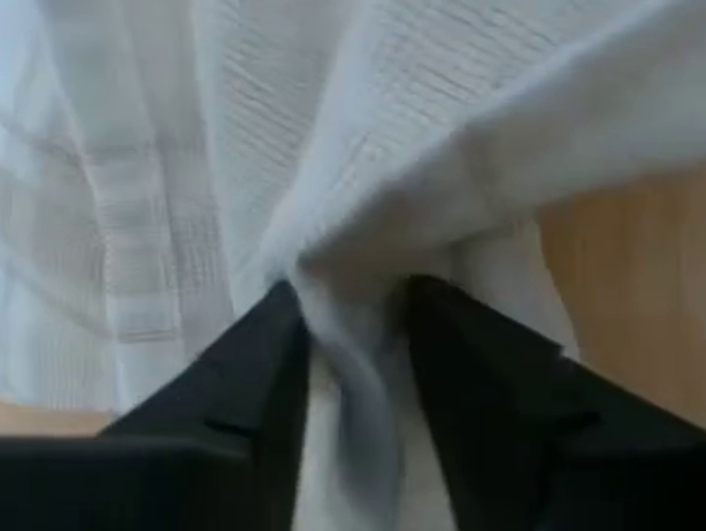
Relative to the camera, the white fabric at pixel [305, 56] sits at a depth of 115 millimetres.
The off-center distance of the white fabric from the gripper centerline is 9 millimetres left.
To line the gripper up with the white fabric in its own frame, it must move 42 millimetres up.
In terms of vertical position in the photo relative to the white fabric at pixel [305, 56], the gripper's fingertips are further down.
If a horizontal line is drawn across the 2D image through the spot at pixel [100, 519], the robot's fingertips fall above it.
